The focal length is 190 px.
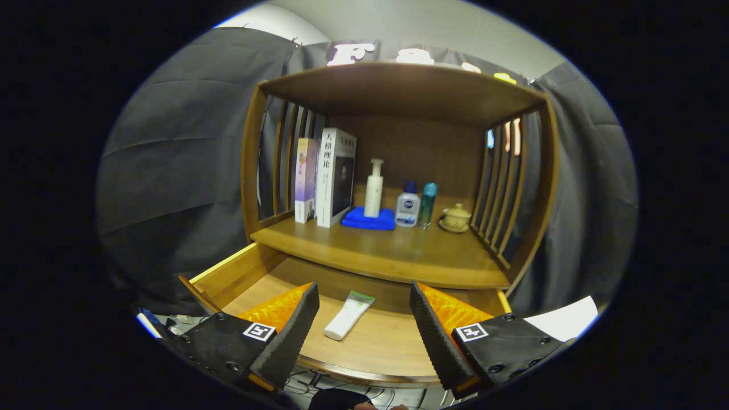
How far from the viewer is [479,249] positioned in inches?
15.06

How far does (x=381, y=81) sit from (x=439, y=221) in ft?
1.473

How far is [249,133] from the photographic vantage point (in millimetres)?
286

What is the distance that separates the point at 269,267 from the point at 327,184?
273 mm

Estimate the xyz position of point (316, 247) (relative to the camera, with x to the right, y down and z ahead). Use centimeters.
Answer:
(-10.0, 7.8, 34.3)

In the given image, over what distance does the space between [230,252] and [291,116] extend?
805 millimetres

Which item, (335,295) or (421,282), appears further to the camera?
(335,295)

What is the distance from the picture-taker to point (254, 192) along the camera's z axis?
34.7 cm

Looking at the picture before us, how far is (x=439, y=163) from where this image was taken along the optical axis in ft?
1.756

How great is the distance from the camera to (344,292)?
36.9 centimetres

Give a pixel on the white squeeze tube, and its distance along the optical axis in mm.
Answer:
(347,315), 275 mm

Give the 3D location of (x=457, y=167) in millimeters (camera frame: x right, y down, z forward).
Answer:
(276, -163, 524)

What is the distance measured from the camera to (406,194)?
477 mm

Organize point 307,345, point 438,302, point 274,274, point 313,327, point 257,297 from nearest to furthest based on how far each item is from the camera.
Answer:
point 438,302 → point 307,345 → point 313,327 → point 257,297 → point 274,274

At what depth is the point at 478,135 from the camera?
18.68 inches

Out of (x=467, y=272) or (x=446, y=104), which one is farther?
(x=446, y=104)

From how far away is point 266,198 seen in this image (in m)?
0.878

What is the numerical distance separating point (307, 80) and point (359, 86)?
4.32 inches
